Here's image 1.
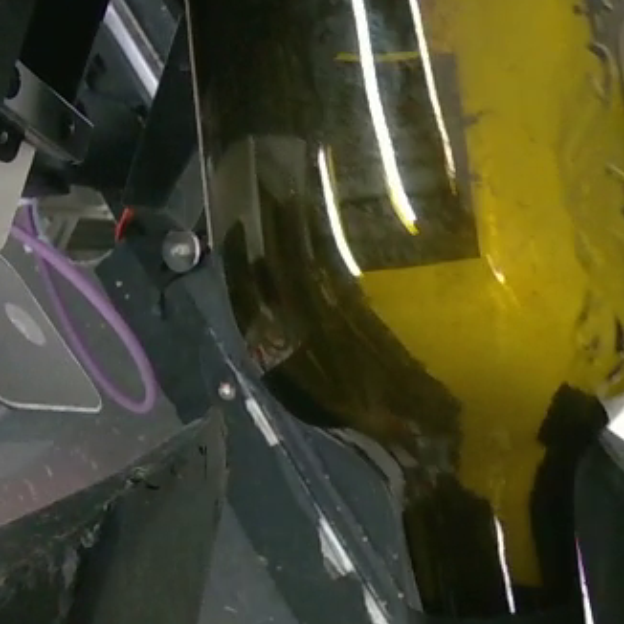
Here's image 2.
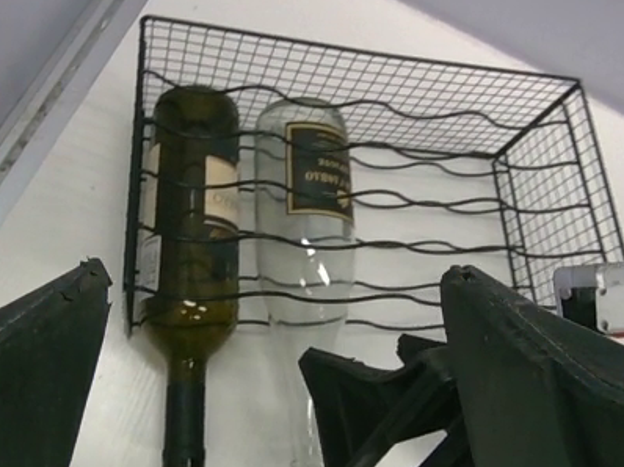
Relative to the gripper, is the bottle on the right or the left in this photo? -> left
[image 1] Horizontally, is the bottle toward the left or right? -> right
